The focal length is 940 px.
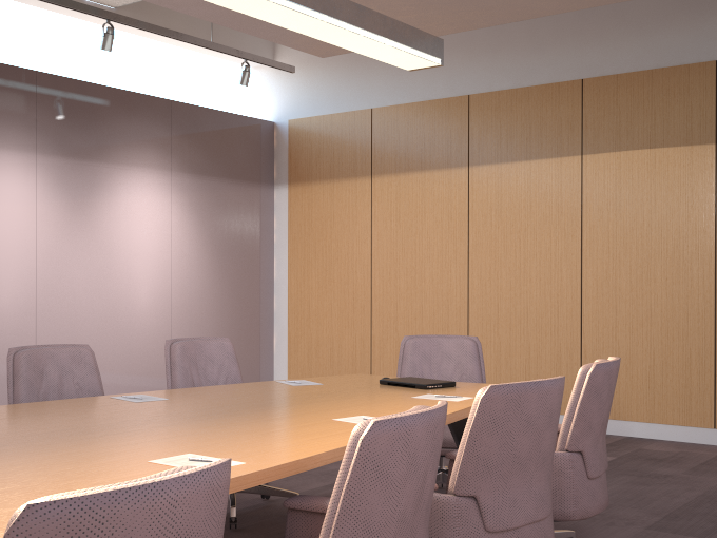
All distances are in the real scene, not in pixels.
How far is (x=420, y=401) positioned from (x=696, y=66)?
4.89m

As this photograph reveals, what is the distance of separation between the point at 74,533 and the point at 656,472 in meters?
5.77

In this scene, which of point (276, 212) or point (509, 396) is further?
point (276, 212)

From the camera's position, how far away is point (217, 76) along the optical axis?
9952mm

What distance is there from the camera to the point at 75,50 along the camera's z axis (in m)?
8.40

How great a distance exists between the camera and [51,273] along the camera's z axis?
7.75 m

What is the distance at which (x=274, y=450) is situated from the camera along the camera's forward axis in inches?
111

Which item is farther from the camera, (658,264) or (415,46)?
(658,264)

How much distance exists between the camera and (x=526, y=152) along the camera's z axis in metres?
8.53

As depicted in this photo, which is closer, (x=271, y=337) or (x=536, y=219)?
(x=536, y=219)

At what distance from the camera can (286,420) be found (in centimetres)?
347

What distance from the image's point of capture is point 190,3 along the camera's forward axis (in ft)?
20.0

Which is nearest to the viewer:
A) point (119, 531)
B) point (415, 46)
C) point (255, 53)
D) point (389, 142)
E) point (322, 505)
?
point (119, 531)

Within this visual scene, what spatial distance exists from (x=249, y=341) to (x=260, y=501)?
455cm

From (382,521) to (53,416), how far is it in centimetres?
180

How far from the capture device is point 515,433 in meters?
2.99

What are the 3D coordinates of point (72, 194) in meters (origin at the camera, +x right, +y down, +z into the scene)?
(-2.47, -0.64, 7.94)

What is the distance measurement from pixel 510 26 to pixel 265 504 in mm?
5237

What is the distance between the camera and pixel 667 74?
7851 millimetres

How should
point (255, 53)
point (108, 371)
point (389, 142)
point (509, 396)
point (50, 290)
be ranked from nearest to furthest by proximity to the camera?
point (509, 396) < point (50, 290) < point (108, 371) < point (389, 142) < point (255, 53)

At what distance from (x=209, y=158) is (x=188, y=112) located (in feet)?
1.70

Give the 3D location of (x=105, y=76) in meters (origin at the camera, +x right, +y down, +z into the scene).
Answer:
(-2.37, -1.81, 8.69)

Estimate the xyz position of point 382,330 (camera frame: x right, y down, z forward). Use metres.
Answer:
(0.23, 0.62, 9.37)
